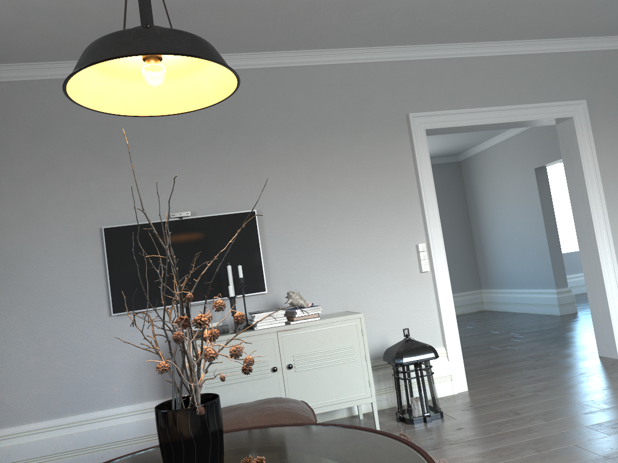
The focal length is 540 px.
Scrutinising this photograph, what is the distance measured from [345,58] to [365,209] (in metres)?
1.19

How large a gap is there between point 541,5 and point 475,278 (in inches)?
241

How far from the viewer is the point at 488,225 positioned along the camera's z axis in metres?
8.90

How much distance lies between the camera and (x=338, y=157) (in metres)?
4.11

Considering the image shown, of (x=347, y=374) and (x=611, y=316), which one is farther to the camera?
(x=611, y=316)

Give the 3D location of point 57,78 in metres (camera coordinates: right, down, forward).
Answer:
(-1.76, -1.04, 3.73)

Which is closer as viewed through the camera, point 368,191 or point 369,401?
point 369,401

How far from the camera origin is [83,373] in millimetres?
3561

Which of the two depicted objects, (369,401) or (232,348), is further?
(369,401)

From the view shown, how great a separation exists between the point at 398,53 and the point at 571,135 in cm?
171

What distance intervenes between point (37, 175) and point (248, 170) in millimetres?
1432

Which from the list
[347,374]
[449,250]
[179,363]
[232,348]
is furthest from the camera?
[449,250]

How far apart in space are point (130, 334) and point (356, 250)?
5.65ft

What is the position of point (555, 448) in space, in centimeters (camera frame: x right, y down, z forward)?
(126, 113, 273)

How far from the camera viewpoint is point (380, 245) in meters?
4.11

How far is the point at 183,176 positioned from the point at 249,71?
3.13 ft

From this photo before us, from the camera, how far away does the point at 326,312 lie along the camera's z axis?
3.96 meters

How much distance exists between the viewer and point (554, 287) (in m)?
7.47

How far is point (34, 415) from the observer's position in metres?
3.47

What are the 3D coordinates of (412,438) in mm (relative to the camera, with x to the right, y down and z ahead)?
(618, 1258, 3194)

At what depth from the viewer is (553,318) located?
7212 millimetres

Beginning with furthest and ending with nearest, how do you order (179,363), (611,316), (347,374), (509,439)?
(611,316) → (179,363) → (347,374) → (509,439)

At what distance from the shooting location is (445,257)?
419 centimetres
